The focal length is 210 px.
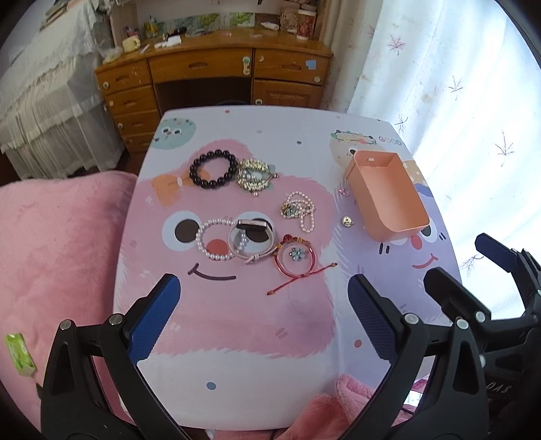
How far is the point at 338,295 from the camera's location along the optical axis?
28.0 centimetres

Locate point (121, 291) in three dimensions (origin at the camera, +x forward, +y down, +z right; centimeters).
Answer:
(25.2, 12.5, -22.6)

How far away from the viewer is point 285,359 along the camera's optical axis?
0.230 meters

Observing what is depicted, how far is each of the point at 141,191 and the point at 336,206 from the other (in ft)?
1.197

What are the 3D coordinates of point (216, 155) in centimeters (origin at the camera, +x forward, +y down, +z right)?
(39.2, -11.1, -9.7)

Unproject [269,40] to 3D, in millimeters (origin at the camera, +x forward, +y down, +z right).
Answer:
(725, -804, 21)

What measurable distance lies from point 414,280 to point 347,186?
0.227 metres

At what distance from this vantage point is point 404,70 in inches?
16.39

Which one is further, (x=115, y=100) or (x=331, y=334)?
(x=115, y=100)

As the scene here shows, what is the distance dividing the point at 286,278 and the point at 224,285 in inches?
3.52

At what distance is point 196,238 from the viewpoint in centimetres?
30.5

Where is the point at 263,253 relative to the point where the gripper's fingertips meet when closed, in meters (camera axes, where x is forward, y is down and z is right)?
(0.173, 0.026, -0.002)

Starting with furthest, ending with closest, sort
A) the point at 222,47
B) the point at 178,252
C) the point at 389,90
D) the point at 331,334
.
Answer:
the point at 222,47 > the point at 389,90 > the point at 178,252 > the point at 331,334

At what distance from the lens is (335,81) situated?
750 mm

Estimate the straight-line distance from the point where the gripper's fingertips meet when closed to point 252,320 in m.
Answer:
0.170

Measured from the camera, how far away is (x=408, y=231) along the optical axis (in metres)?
0.298

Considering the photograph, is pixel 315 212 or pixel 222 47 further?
pixel 222 47

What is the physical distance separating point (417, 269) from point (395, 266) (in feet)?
0.190

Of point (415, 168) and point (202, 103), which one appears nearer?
point (415, 168)

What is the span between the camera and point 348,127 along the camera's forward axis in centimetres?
49.0

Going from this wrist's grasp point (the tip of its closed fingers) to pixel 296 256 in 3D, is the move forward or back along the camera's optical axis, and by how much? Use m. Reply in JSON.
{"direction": "forward", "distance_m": 0.172}

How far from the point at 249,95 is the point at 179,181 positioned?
787 millimetres

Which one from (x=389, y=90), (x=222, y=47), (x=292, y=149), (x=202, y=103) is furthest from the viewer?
(x=202, y=103)

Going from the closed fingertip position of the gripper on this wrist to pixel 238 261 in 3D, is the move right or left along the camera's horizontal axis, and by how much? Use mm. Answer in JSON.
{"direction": "left", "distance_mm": 39}

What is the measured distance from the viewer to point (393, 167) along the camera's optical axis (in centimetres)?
40.1

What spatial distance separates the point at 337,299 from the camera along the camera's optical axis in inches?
10.91

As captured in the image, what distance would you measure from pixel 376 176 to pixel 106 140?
4.791 ft
